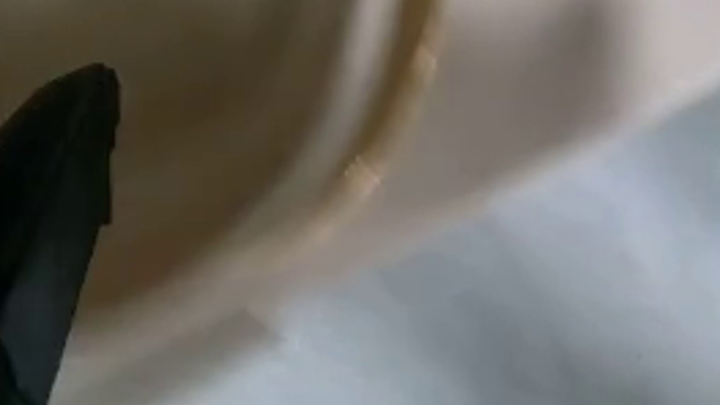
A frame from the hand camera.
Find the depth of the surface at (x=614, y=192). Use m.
0.568 metres
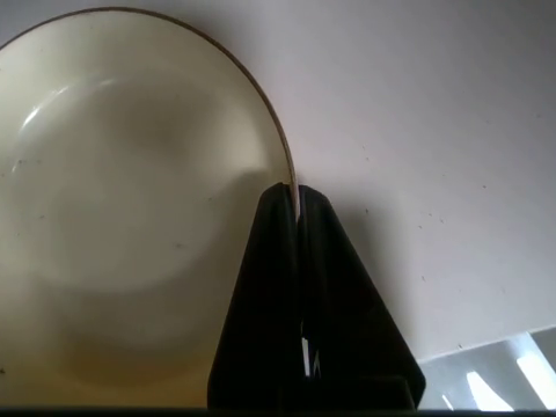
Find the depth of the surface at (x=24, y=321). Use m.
0.153 metres
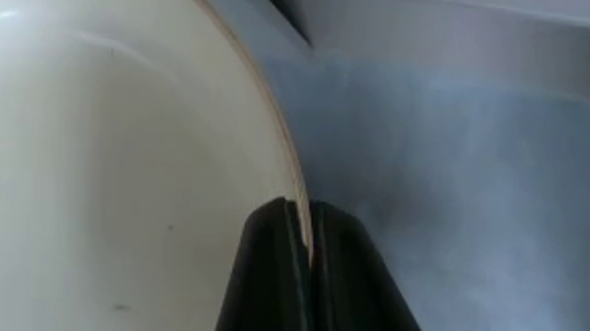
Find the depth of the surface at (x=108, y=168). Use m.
0.164 metres
